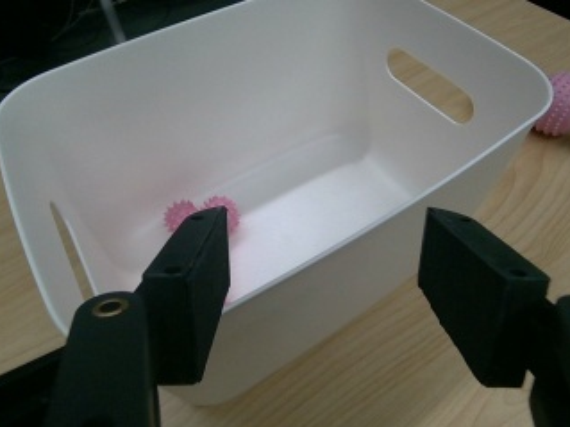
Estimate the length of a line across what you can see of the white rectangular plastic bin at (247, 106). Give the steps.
Real size ≈ 25.7 cm
Edge pixels: (35, 273), (548, 83)
Size in pixels = √((548 − 35)² + (273 − 83)²) = 547 px
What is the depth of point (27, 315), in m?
0.289
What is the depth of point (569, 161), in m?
0.365
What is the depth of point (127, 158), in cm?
27.7
